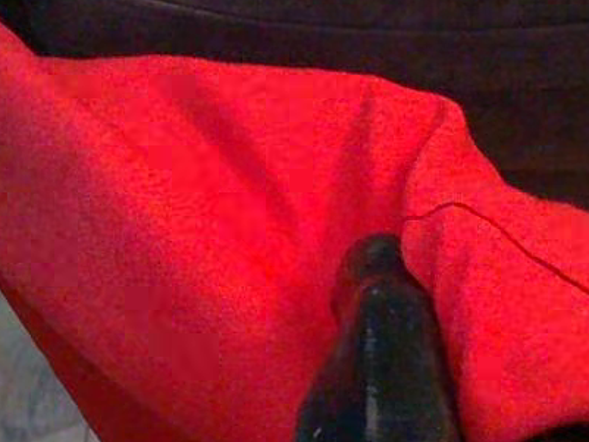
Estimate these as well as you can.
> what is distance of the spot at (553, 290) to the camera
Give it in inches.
Approximately 2.4 in.
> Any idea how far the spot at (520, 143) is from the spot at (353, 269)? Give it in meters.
Roughly 0.366 m.
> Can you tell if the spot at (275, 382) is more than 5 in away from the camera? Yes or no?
no
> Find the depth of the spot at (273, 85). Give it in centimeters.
Depth: 14.7 cm.
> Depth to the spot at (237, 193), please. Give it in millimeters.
Roughly 128 mm.
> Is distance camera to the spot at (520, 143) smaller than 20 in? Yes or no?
yes
